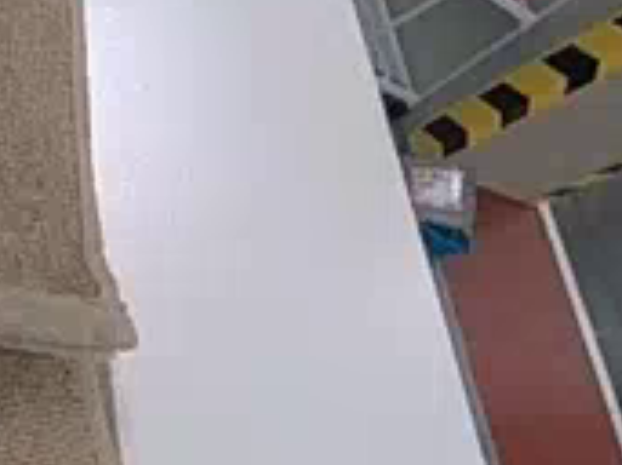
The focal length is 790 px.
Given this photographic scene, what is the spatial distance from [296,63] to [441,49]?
6.581 ft

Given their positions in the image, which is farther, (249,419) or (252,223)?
(252,223)

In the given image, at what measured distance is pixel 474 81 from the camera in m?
2.27

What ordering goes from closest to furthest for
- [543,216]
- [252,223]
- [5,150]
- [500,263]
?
[5,150] → [252,223] → [500,263] → [543,216]

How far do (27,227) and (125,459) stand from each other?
0.08 meters

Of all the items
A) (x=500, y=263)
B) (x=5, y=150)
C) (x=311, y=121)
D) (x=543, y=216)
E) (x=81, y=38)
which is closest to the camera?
(x=5, y=150)

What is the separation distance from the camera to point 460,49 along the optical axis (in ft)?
7.59

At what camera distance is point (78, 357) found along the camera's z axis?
9.20 inches

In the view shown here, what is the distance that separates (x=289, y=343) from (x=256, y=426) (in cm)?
4.5

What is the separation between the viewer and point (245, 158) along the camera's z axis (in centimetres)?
36.3

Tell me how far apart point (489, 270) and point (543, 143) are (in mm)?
415

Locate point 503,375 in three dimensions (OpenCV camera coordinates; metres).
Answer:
(0.538, 0.410, 2.303)

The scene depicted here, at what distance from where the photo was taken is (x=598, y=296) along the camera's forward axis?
318.5 cm

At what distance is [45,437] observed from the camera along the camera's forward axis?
0.22 m

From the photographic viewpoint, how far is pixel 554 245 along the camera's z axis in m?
3.04

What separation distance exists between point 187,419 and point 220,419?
0.052ft

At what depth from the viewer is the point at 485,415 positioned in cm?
213.7

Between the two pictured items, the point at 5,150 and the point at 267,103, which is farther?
the point at 267,103

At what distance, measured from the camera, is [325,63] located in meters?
0.45

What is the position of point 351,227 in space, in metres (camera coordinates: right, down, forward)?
(0.019, -0.002, 0.401)

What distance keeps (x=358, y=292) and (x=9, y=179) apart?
0.619ft

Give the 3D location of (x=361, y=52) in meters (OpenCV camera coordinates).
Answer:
(0.029, -0.107, 0.483)

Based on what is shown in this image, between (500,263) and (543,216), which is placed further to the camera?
(543,216)
